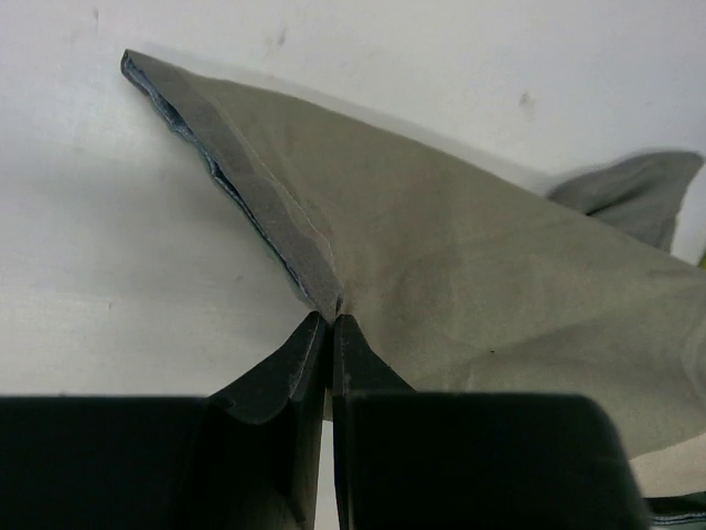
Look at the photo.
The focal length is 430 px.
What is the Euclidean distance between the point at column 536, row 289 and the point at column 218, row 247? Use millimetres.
Close to 208 mm.
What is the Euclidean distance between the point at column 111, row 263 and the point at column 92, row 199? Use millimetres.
Close to 35 mm.
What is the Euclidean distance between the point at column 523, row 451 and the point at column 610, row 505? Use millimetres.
Close to 7 mm.
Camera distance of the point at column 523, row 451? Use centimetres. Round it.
It's about 3 cm away.
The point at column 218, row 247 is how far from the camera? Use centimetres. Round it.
About 25 cm from the camera.
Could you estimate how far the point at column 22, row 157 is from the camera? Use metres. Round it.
0.20 m or so.
